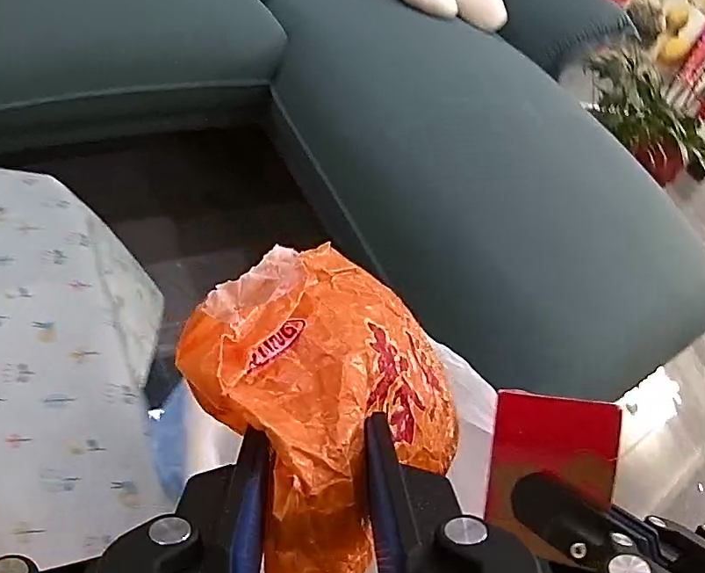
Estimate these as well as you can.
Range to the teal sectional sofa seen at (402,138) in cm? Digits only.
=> 75.2
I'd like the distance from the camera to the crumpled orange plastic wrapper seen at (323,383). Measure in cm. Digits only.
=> 12.1
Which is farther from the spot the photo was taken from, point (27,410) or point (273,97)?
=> point (273,97)
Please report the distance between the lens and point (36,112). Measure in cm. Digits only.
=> 69.7
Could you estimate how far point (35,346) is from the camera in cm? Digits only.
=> 33.6
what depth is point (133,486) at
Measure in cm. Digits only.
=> 30.5
